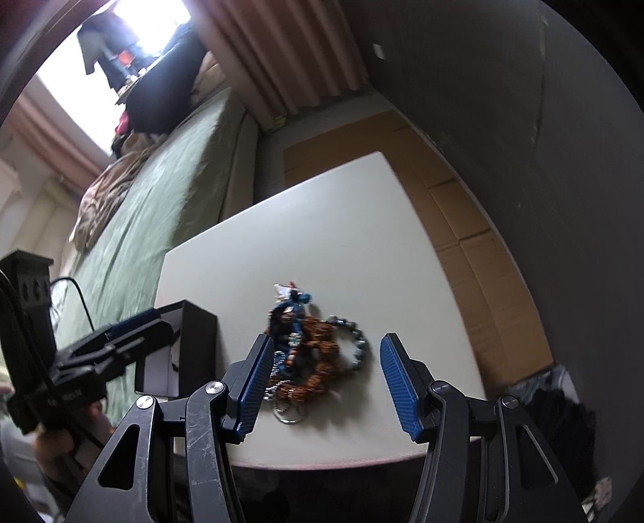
**How much distance separates the camera from the point at column 448, row 148 (cm)?**
76.0 cm

**From this vantage point, how far off is the point at column 426, row 344 (cm)?**
19.2 cm

**Find which of the point at column 227, row 418 and the point at column 519, row 183 lies farther from the camera.**
the point at column 519, row 183

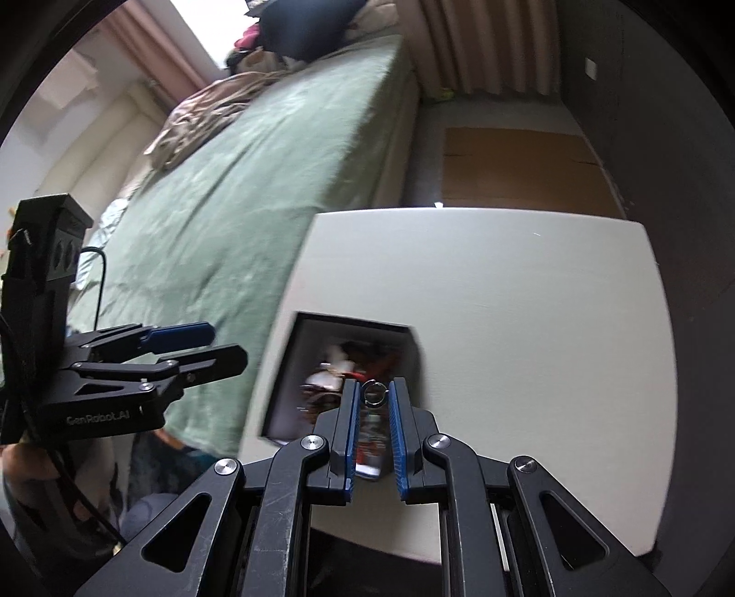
**How much distance separates the camera from the point at column 302, row 537 (cm)?**
4.5 cm

**From this vantage point, how far off is the point at column 573, row 190 (cm)?**
74.3 cm

**Find which of the point at column 408, row 515 and the point at column 282, row 85 lies farther from the camera.**
the point at column 282, row 85

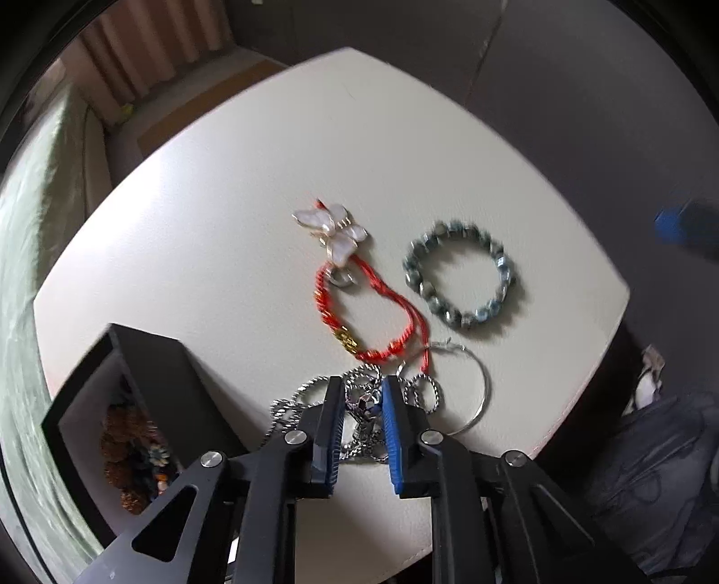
**How much distance separates the camera from the point at column 586, row 404 (cm)?**
12.4 cm

**From this vantage point, how far off is the point at column 247, row 231 (cm)?**
15.3 cm

**Find which of the point at column 303, row 536 and the point at column 184, row 225 lies farther from the camera.**
the point at column 184, row 225

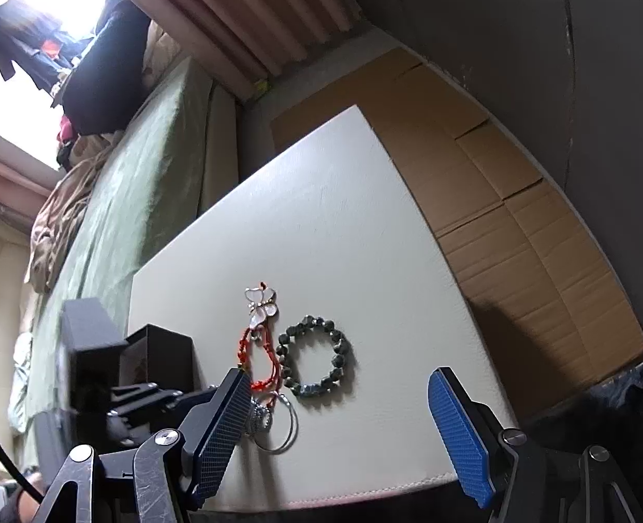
**How much distance separates the camera from the point at column 317, row 197 (cm)?**
30.1 cm

**From this vantage point, how far off is the point at column 459, row 83 (cm)?**
85.1 cm

**Find which of the point at column 216, row 450 and the point at column 228, row 288 lies farther from the camera.**
the point at column 228, row 288

